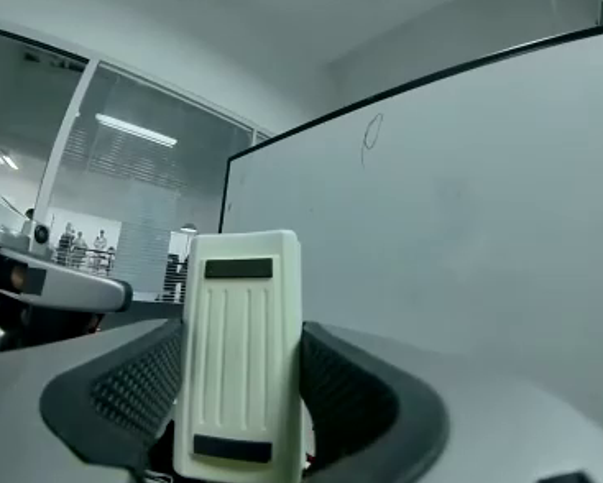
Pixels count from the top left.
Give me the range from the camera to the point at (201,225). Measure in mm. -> 1547 mm
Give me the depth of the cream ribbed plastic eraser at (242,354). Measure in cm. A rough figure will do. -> 11 cm
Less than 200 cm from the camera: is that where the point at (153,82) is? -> yes
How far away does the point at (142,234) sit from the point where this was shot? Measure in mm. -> 1251 mm
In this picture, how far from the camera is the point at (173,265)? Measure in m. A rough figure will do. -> 1.40 m
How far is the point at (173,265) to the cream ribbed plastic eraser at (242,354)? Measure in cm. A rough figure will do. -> 150 cm
